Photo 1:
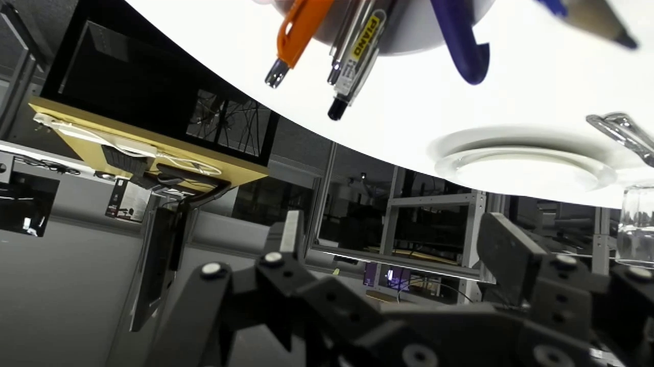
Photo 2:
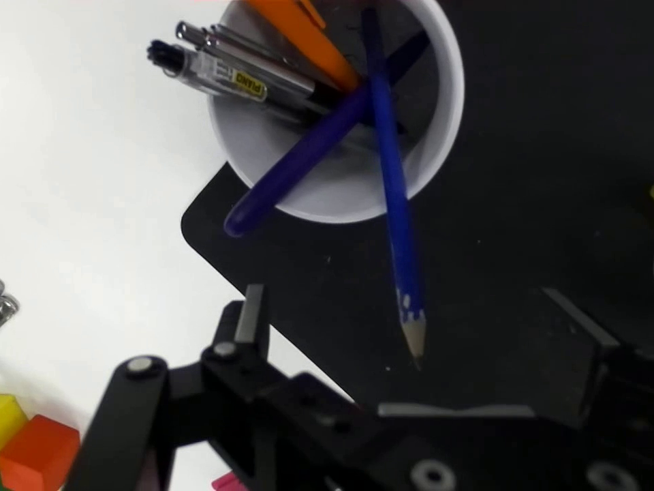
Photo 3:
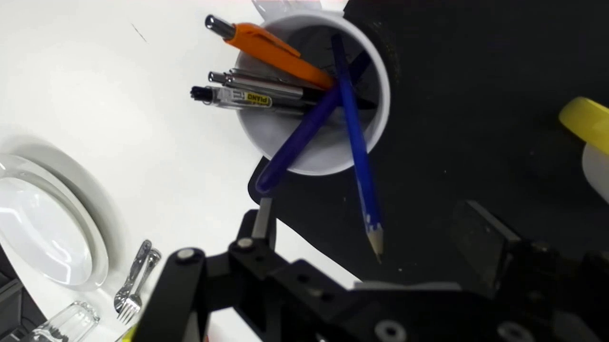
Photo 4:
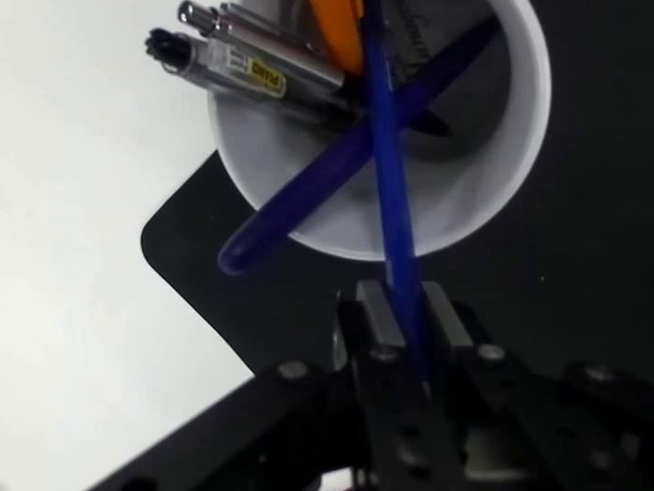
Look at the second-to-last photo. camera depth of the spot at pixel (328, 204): 33.3 cm
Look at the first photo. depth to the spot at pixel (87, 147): 123.4 cm
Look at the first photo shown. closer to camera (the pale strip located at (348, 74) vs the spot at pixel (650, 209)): The pale strip located at (348, 74)
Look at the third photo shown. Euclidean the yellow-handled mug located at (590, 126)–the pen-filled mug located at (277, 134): 16.7 cm
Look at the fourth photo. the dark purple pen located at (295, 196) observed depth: 18.6 cm
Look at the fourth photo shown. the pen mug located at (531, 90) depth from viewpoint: 16.5 cm
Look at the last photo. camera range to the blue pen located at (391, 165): 18.2 cm
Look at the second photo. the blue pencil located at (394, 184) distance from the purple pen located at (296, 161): 3.9 cm
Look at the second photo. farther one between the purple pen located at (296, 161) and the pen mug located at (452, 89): The purple pen
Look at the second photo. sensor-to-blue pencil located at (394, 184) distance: 17.0 cm
